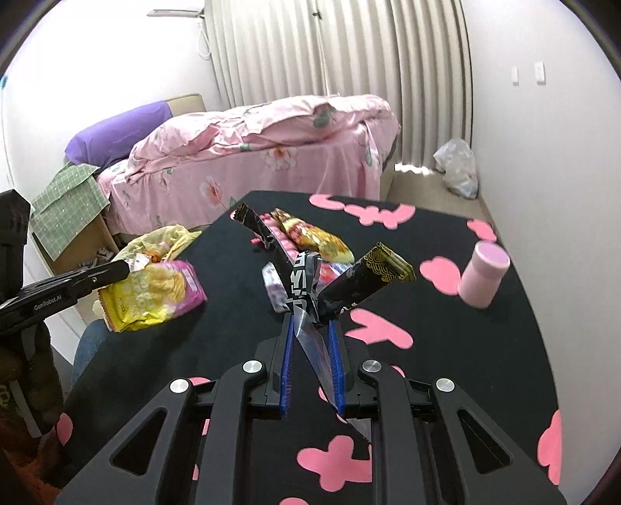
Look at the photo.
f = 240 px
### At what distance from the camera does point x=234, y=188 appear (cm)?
73.4 cm

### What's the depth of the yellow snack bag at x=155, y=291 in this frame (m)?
0.207 m

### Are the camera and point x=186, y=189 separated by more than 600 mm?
yep

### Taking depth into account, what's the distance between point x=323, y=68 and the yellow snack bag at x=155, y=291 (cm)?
246.2 cm

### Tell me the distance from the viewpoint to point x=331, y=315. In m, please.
0.118 m

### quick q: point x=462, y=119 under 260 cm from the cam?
yep

